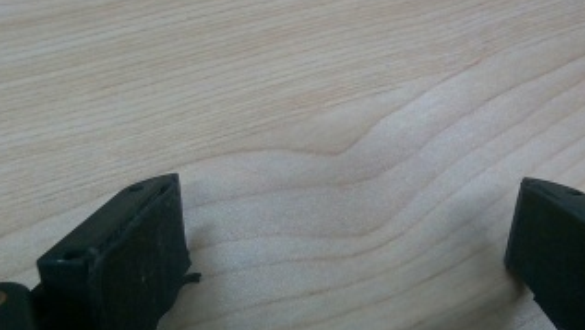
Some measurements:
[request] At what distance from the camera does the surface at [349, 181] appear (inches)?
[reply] 4.4
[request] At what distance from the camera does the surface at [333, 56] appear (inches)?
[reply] 5.3
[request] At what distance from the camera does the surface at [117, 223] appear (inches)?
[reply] 2.7
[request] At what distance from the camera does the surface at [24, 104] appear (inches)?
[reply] 5.1
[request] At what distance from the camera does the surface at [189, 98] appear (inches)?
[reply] 5.1
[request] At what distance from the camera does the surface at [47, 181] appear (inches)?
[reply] 4.6
